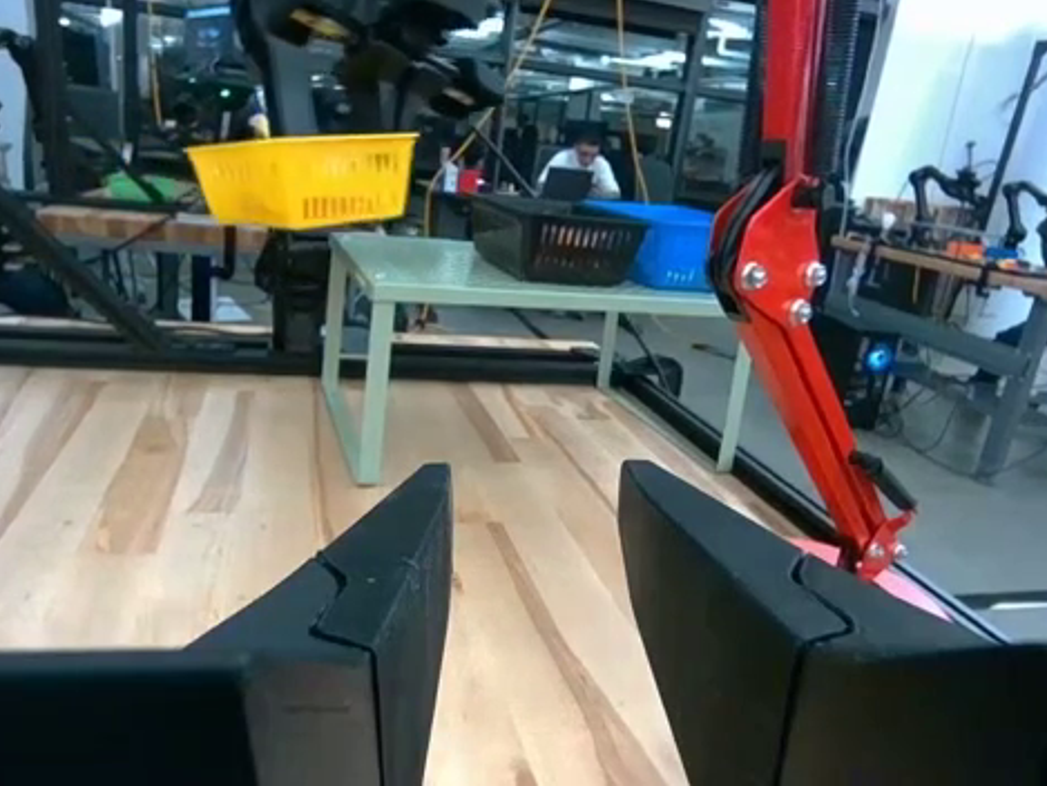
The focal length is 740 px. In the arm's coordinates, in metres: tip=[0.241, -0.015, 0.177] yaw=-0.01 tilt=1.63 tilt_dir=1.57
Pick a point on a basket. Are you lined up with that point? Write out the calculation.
Basket: pixel (304, 179)
Where the gripper would land if lowered straight down: below the picture
Error right in the picture: about -0.134 m
Error up in the picture: about 0.403 m
Picture right, in the arm's axes = (cos(yaw), sin(yaw)) = (cos(-0.01), sin(-0.01)) = (1.000, -0.010)
Picture up, in the arm's axes = (-sin(yaw), cos(yaw)) = (0.010, 1.000)
Move = error right * picture right + error up * picture up = -0.134 * (1.000, -0.010) + 0.403 * (0.010, 1.000) = (-0.130, 0.404) m
Goal = tip + move = (0.241, -0.015) + (-0.130, 0.404) = (0.111, 0.389) m
Distance to move = sqrt((-0.130)^2 + 0.404^2) = 0.424 m
Lined up (within 0.02 m)? 0.424 >= 0.02, so no
